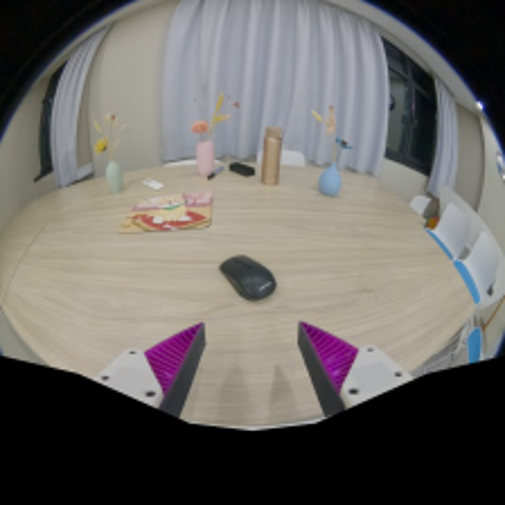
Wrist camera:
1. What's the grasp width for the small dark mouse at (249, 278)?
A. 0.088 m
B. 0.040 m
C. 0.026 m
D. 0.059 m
D
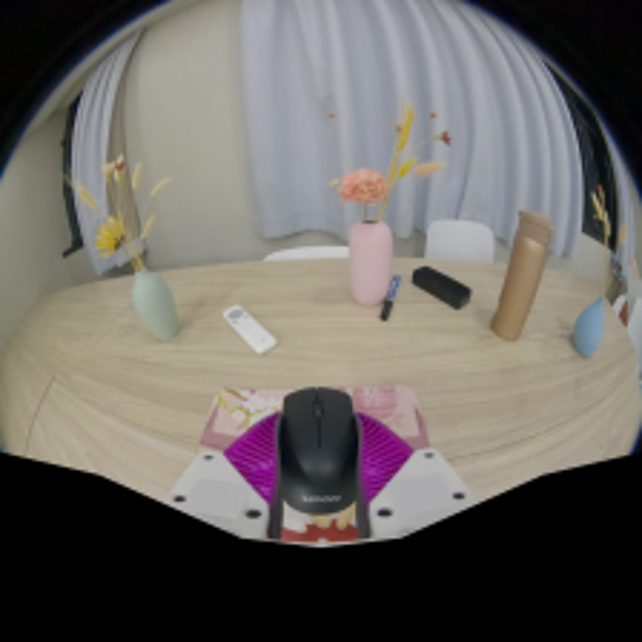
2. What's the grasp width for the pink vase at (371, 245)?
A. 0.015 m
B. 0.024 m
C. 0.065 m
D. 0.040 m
C
